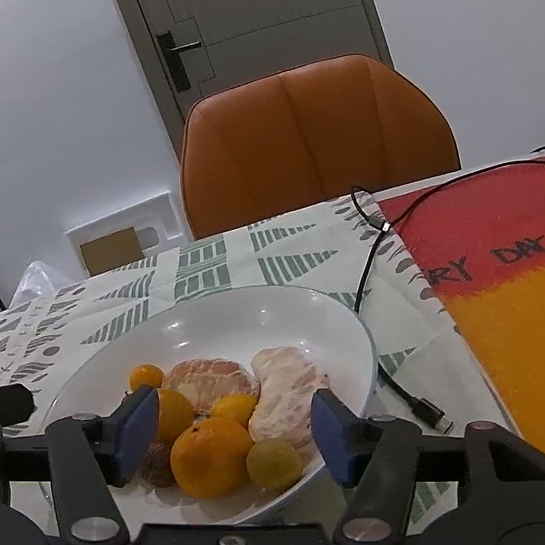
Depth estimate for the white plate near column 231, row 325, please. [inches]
Estimated at 12.8 inches.
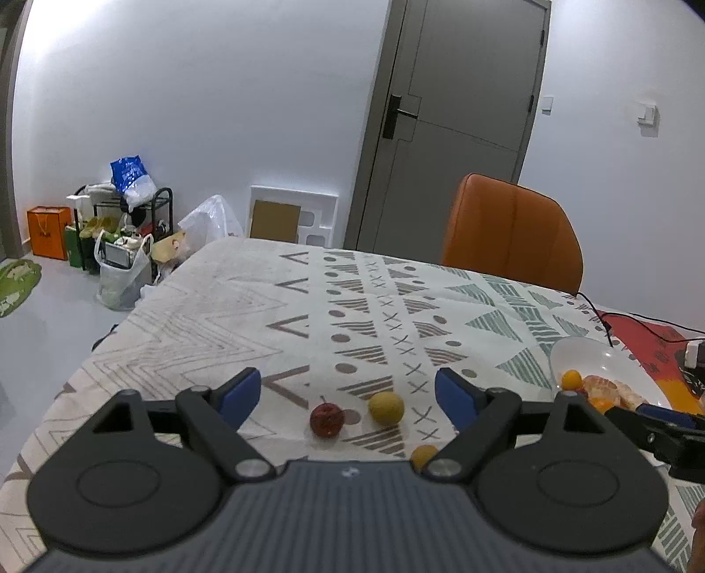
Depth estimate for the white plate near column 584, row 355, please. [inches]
Estimated at 12.7 inches.
